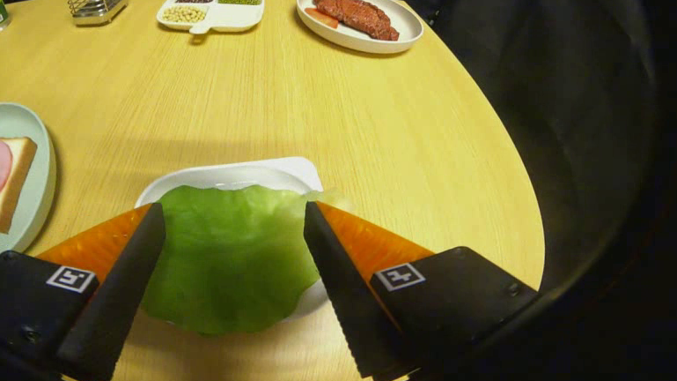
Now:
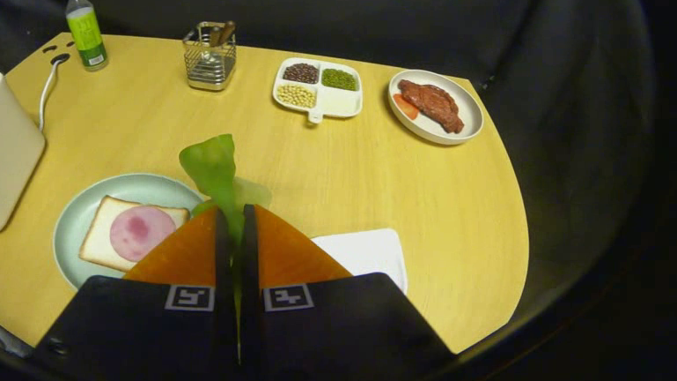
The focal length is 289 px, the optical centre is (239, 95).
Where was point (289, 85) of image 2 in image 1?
[177, 7]
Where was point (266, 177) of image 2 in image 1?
[134, 97]
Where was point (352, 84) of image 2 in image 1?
[254, 0]
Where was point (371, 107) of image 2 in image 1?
[278, 20]
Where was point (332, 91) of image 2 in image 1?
[227, 7]
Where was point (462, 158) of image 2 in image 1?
[402, 70]
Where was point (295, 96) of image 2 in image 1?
[182, 15]
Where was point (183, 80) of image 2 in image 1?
[71, 22]
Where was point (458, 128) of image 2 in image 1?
[391, 36]
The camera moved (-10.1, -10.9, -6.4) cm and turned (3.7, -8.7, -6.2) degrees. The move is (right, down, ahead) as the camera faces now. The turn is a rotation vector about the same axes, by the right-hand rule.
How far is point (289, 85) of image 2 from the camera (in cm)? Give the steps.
Match in image 1: (177, 7)
Lens distortion: too large to triangulate
Depth ≈ 49.8 cm
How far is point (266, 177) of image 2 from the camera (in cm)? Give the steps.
Match in image 1: (134, 97)
Lens distortion: too large to triangulate
Depth ≈ 35.8 cm
